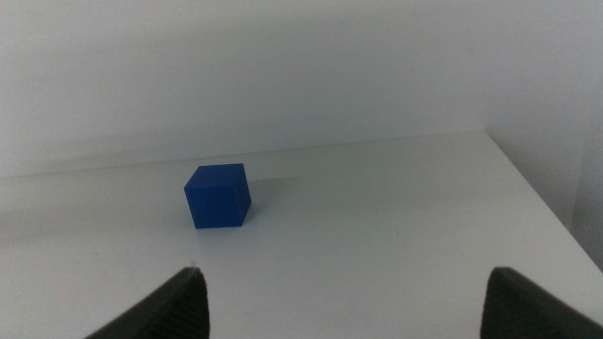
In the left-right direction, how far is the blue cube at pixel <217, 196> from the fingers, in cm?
Close to 11.5 centimeters to the left.
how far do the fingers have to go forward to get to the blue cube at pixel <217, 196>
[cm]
About 33.2 centimeters along the axis.
